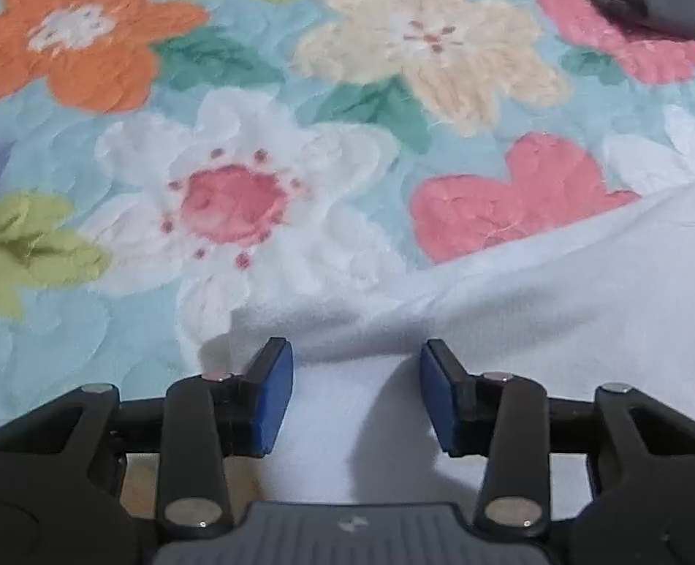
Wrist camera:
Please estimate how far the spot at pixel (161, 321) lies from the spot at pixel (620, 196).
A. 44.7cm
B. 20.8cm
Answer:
B
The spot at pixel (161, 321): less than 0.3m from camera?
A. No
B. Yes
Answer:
B
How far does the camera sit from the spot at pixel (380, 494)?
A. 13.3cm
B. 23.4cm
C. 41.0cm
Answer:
A
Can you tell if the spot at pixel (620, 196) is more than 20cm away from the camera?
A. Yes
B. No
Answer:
A
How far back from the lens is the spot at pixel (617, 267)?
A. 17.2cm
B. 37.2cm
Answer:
A
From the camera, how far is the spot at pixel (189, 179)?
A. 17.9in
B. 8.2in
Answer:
B
